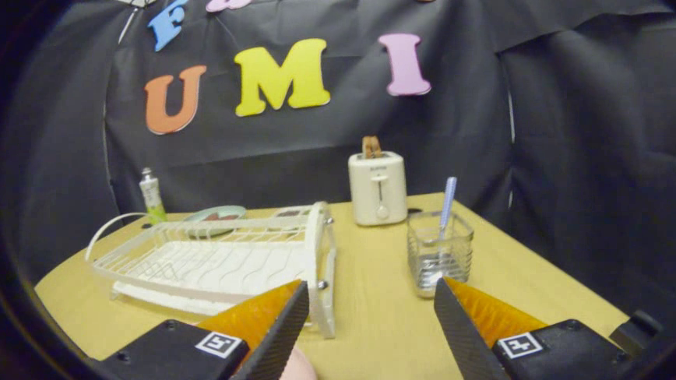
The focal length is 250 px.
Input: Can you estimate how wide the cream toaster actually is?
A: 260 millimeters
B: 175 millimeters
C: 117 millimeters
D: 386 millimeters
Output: C
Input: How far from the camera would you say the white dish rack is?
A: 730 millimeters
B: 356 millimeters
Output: B
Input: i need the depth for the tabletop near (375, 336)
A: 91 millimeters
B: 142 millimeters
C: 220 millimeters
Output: C
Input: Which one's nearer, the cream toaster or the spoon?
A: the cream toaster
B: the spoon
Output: B
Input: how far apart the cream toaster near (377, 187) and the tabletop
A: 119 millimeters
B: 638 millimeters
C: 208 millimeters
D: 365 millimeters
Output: D
